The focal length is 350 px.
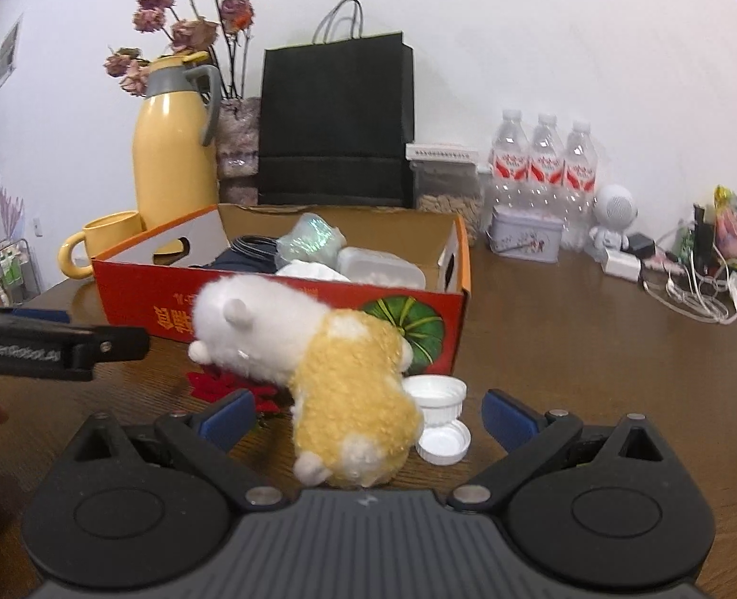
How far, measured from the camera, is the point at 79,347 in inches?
4.60

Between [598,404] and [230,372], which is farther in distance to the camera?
[598,404]

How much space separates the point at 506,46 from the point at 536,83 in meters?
0.083

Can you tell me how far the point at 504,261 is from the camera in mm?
465

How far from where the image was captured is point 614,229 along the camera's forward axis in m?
0.488

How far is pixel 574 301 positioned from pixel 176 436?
0.399m

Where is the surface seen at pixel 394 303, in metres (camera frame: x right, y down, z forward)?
(0.015, 0.002, 0.205)

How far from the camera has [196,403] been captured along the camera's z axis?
0.205 meters

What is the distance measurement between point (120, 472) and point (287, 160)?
0.568m

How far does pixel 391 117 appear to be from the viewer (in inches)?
18.40

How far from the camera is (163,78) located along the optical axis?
0.389 m

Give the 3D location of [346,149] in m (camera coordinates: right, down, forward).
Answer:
(-0.034, -0.230, 0.513)

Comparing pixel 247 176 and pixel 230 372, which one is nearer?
pixel 230 372

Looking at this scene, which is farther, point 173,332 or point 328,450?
point 173,332

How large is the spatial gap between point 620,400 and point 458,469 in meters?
0.144

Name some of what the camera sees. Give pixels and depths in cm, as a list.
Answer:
- tin (525,234): 46.6 cm
- red cardboard box (132,291): 25.3 cm
- red flower (218,384): 17.9 cm
- white figurine (614,215): 47.1 cm
- plastic tub (380,268): 27.7 cm

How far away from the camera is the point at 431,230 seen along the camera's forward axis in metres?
0.405

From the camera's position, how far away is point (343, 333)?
0.172m
